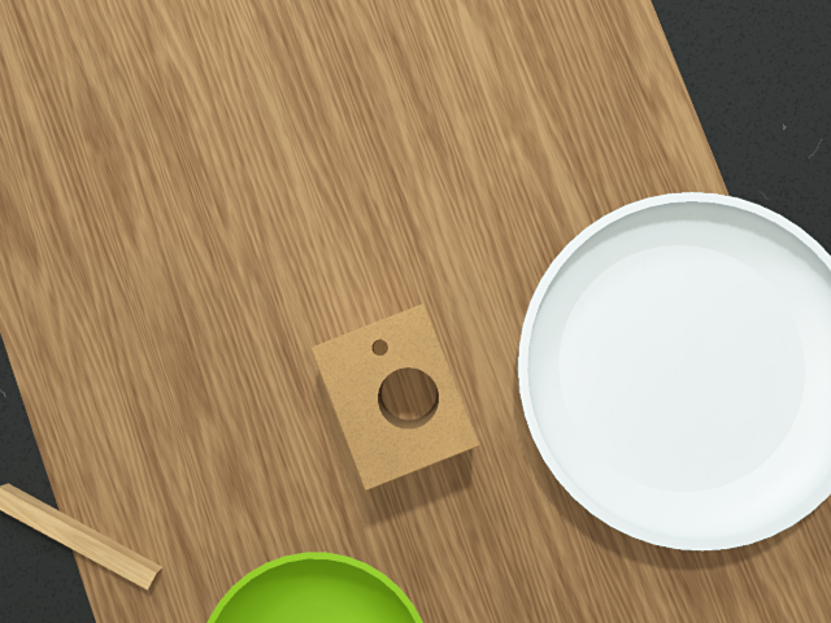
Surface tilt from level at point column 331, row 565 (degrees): 52
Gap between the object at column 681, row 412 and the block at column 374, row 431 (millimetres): 25
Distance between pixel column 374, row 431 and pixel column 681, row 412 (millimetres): 155
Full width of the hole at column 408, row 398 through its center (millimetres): 28
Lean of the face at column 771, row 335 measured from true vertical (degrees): 90
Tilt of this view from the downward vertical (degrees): 3
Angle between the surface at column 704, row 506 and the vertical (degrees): 68
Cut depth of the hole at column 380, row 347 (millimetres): 10
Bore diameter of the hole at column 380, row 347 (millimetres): 7
